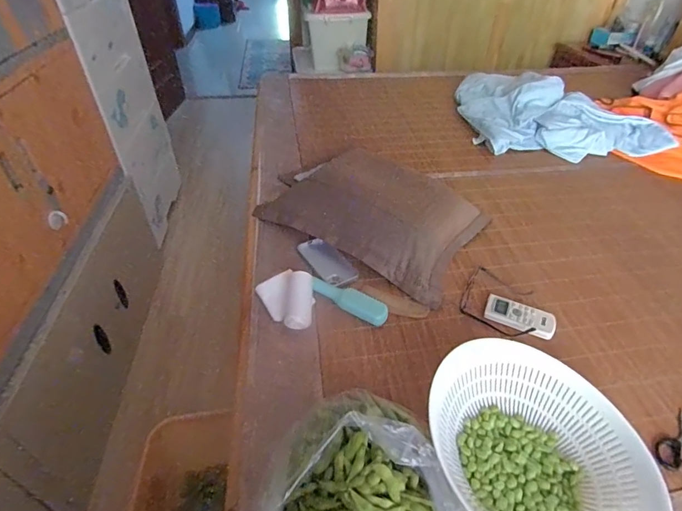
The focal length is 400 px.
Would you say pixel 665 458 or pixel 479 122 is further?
pixel 479 122

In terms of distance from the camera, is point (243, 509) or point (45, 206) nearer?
point (243, 509)

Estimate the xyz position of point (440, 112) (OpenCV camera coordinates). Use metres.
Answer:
(0.412, -0.589, 1.593)

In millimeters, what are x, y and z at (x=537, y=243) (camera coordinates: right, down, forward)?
(469, -29, 924)

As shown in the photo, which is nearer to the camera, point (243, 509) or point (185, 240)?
point (243, 509)

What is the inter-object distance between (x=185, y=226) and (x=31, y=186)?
90.5 cm

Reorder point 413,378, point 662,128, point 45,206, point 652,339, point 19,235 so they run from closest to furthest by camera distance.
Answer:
1. point 413,378
2. point 652,339
3. point 19,235
4. point 45,206
5. point 662,128

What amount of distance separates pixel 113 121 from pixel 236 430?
1152 millimetres

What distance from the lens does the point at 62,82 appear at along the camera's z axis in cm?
106.7

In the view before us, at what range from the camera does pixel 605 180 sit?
1186 millimetres

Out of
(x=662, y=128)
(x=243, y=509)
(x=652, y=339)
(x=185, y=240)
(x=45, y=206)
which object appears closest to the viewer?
(x=243, y=509)

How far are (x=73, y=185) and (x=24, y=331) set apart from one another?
0.380 m

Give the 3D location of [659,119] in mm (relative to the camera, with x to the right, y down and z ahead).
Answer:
(1147, -490, 1349)

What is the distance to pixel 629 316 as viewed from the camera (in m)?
0.758

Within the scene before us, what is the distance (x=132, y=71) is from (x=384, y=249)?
1.340 meters

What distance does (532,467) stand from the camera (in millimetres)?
526

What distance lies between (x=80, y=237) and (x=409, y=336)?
90.3cm

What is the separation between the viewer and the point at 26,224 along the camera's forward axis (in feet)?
2.783

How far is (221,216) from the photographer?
202.3 cm

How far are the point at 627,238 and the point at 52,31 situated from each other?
5.078ft

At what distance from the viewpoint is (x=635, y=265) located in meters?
0.858

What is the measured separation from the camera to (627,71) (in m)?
2.028

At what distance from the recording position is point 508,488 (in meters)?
0.507
